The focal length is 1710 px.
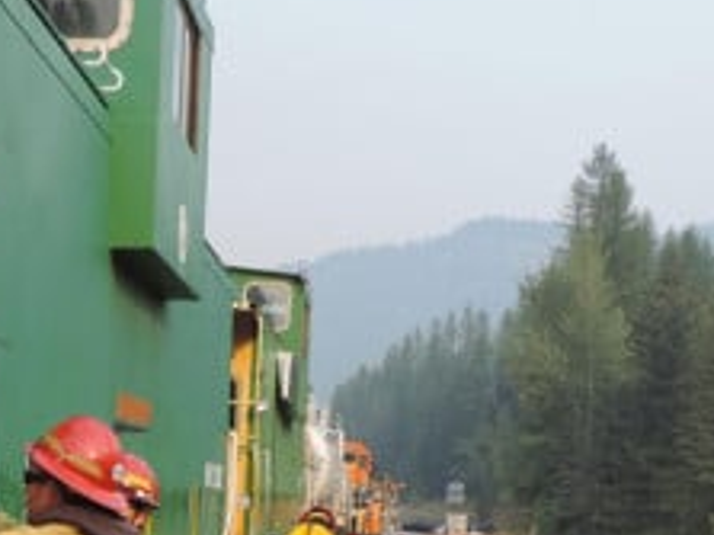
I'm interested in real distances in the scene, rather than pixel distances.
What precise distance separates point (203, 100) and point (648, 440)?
67505mm

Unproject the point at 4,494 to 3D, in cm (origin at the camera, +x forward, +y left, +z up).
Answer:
(602, 126, -82)

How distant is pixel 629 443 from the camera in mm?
75874

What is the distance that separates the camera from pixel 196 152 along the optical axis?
32.3 ft

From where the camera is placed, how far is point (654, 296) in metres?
81.3

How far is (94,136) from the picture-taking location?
760 centimetres

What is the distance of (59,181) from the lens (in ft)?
22.4

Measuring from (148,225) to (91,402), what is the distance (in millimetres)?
941

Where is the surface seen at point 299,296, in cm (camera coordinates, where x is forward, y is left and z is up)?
(1963, 67, -33)

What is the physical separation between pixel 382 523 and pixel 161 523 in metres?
23.7

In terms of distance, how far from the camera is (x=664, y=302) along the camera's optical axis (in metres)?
80.2

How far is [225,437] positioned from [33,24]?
7.10 meters

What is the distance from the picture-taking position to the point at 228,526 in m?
13.2

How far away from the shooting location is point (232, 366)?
14277mm

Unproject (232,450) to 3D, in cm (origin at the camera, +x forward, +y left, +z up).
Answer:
(1372, 100, -147)

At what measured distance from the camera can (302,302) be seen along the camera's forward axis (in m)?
19.9
